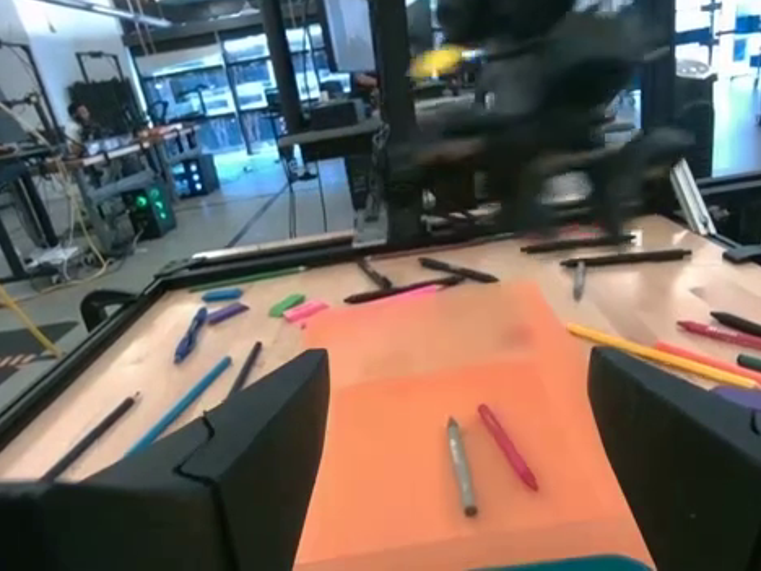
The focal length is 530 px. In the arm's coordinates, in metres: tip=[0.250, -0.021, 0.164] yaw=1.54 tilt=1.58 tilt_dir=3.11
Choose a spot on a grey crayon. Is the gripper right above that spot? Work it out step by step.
Grey crayon: at (457, 467)
Spot straight below the gripper: below the picture
Gap right in the picture ≈ -0.008 m
Gap up in the picture ≈ 0.181 m
Picture right, in the arm's axes = (cos(yaw), sin(yaw)) = (cos(1.54), sin(1.54)) = (0.031, 1.000)
Picture up, in the arm's axes = (-sin(yaw), cos(yaw)) = (-1.000, 0.031)
Move = gap right · picture right + gap up · picture up = -0.008 · (0.031, 1.000) + 0.181 · (-1.000, 0.031) = (-0.181, -0.002) m
New position = tip + move = (0.250, -0.021) + (-0.181, -0.002) = (0.069, -0.023) m
Length of the move = √((-0.181)² + (-0.002)²) = 0.181 m
Lined up (within 0.02 m)? 0.181 ≥ 0.02, so no
